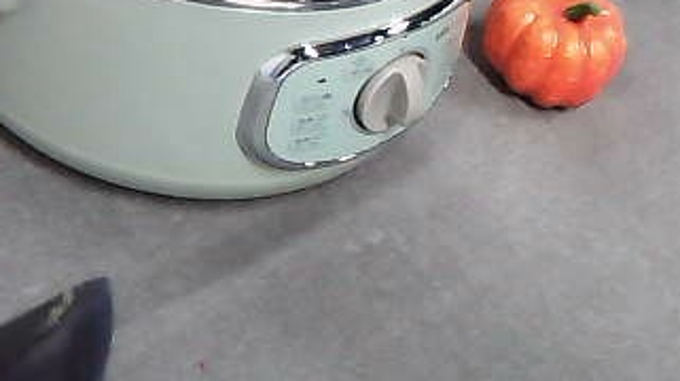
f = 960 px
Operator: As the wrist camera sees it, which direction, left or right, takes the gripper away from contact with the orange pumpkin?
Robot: left
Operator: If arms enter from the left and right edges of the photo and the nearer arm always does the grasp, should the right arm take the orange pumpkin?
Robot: yes
